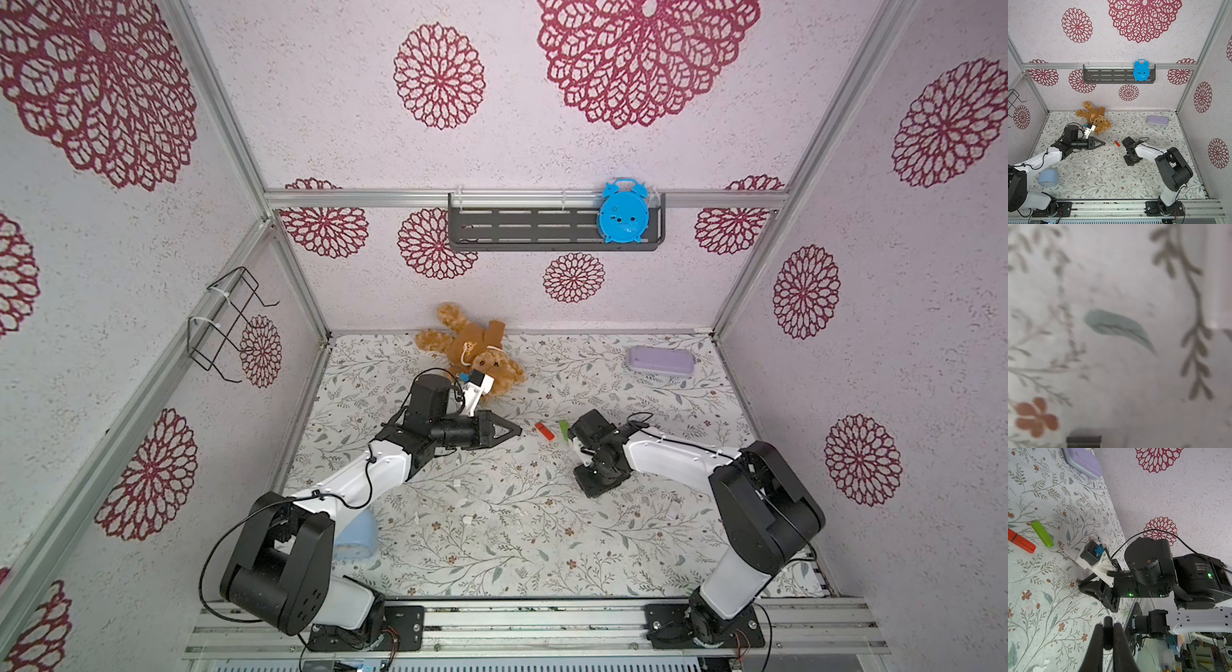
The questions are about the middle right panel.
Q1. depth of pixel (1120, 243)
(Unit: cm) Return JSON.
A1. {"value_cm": 7.6}

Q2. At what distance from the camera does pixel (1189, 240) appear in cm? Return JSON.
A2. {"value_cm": 7.9}

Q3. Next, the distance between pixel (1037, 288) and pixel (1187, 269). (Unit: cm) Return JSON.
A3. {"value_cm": 4.4}

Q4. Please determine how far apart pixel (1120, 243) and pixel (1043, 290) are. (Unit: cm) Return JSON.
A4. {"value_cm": 2.5}

